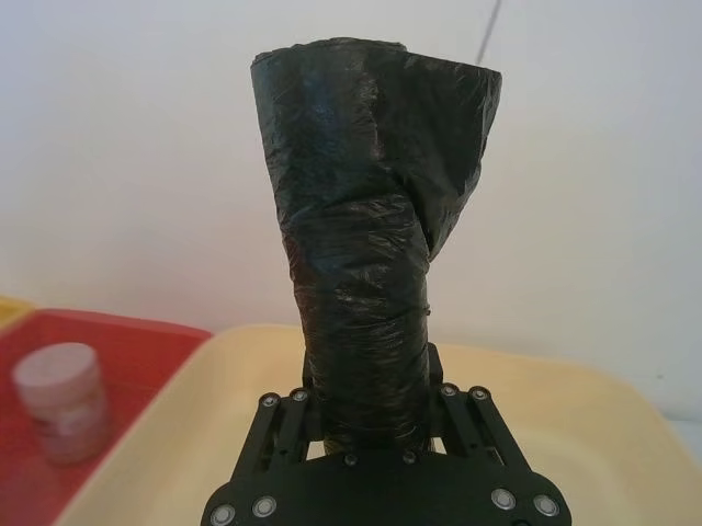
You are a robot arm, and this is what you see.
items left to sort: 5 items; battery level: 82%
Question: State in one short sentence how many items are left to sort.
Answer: There are 5 items left to sort.

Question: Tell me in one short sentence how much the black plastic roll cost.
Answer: I can't tell the roll's price from a photo.

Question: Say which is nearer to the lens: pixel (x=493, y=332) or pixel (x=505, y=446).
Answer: pixel (x=505, y=446)

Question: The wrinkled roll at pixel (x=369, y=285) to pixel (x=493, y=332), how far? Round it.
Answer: ~35 cm

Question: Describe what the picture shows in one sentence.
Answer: A black gripper holds a wrinkled roll of black plastic above a cream-coloured bin, with a red bin containing a small jar to the left and a pale wall behind.

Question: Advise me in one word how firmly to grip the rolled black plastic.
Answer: Gently

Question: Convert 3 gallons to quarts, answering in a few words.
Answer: 12 quarts

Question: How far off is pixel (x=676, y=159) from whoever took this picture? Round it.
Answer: ~32 cm

